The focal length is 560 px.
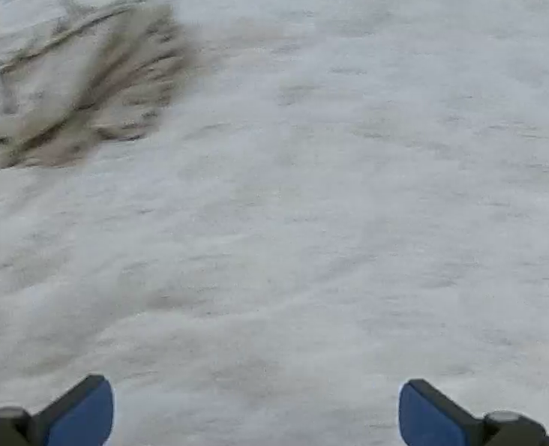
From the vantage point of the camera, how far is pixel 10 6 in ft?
2.769

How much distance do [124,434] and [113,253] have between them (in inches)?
5.41

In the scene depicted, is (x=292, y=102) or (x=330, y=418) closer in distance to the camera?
(x=330, y=418)

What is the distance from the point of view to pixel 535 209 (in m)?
0.364

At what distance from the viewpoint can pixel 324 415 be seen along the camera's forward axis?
25.3 cm

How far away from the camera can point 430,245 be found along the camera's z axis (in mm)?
338

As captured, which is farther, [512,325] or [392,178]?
[392,178]

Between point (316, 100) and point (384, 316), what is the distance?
256 mm

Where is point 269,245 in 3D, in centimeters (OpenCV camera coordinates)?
(-0.3, 1.4, 34.8)

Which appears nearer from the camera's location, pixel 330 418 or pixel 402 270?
pixel 330 418

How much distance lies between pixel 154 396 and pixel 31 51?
14.32 inches

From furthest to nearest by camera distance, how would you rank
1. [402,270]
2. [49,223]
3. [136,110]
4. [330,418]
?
[136,110]
[49,223]
[402,270]
[330,418]

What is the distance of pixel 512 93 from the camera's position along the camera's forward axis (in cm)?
49.3

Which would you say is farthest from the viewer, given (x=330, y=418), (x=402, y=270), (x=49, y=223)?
(x=49, y=223)

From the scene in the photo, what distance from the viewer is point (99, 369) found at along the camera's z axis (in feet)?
0.931

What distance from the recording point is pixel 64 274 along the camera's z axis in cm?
34.5

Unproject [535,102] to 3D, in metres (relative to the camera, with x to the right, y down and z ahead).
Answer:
(0.247, -0.118, 0.480)

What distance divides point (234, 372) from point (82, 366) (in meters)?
0.086

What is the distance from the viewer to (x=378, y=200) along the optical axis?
37.6 cm

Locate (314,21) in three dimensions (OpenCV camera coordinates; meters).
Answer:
(0.050, -0.250, 0.657)

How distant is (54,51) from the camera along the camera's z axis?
46.9 cm

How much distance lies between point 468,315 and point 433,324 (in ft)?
0.074

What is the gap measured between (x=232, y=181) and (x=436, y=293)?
0.173 meters
